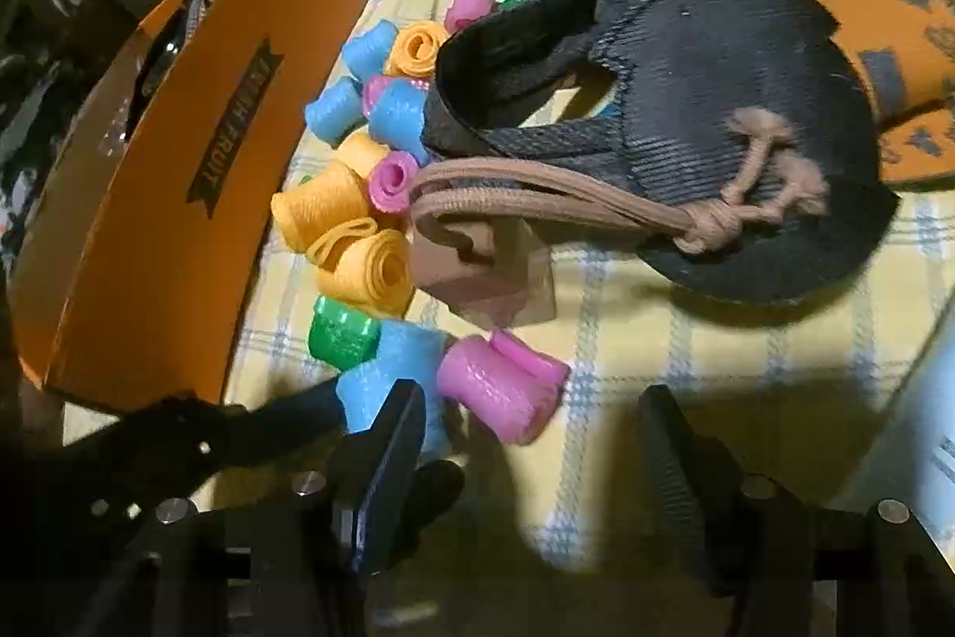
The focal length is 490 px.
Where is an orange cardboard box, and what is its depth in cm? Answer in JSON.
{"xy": [170, 182], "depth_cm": 16.2}
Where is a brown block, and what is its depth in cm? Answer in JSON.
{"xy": [478, 277], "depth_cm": 12.1}
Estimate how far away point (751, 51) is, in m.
0.100
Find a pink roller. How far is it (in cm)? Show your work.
Pixel: (498, 372)
Edge pixels: (445, 354), (554, 414)
Size in the image = sqrt((554 - 445)^2 + (414 - 354)^2) = 124 px
True size ≈ 3.7 cm
Distance = focal length * true size / size in the image = 490 * 3.7 / 124 = 14.6 cm
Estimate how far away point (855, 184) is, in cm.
9.2
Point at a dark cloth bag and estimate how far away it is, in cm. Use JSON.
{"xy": [707, 111], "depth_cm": 10.3}
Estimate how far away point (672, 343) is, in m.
0.136
